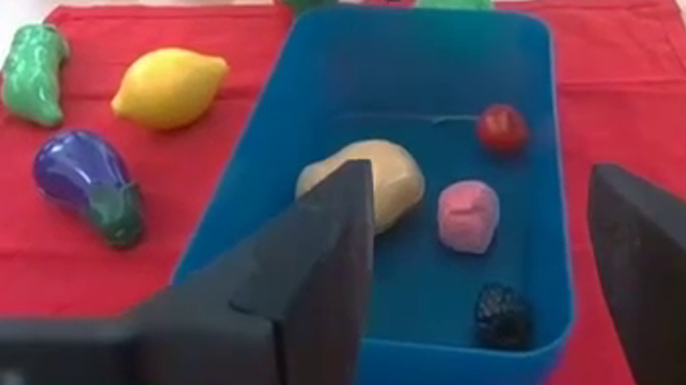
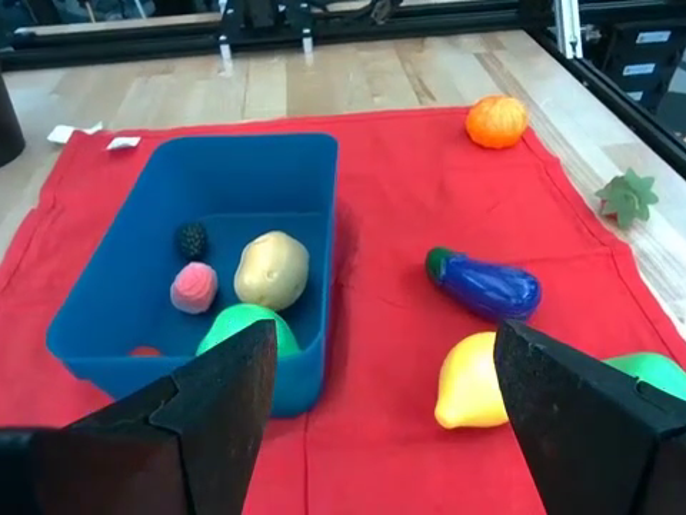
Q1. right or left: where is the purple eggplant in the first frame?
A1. left

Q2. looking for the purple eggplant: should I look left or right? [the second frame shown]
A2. right

